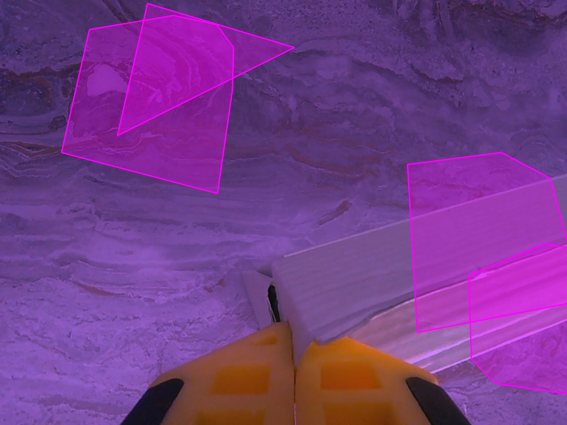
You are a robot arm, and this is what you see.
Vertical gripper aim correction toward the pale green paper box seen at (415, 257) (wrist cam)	Up
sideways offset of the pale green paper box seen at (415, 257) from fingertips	Right: 33mm
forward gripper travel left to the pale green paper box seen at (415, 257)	10mm
